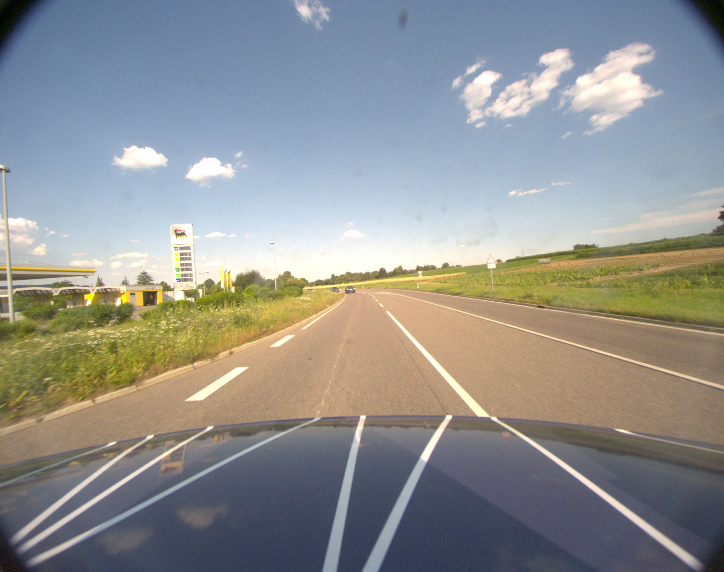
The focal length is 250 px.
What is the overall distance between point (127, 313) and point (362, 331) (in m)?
15.5

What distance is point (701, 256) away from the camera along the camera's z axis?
37989mm

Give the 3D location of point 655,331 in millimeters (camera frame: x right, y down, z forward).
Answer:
(8087, 1174, 7038)

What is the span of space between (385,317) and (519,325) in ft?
18.0

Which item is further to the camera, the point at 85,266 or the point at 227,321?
the point at 85,266

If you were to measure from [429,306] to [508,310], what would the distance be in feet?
15.1

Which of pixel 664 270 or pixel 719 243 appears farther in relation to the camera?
pixel 719 243

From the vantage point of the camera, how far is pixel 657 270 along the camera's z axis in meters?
31.1

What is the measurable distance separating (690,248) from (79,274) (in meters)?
100

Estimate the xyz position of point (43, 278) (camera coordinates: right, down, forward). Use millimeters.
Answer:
(-39896, -1359, 31665)

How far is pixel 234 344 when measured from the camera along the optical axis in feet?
21.9

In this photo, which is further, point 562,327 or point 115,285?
point 115,285

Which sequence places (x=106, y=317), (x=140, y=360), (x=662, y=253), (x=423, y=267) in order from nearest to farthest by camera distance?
(x=140, y=360) < (x=106, y=317) < (x=423, y=267) < (x=662, y=253)

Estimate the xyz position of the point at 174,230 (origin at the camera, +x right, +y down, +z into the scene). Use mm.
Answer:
(-14084, -4354, 18944)

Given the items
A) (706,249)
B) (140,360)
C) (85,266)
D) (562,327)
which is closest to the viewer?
(140,360)

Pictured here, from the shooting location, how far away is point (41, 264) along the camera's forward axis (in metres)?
28.3

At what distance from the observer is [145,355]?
541 cm

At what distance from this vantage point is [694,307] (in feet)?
28.4

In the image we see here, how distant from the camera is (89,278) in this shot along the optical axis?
1210 inches

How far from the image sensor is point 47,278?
104 ft

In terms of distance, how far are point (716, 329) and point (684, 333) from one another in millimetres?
520

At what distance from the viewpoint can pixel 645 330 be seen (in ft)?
23.7

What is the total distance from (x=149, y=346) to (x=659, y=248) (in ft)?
278
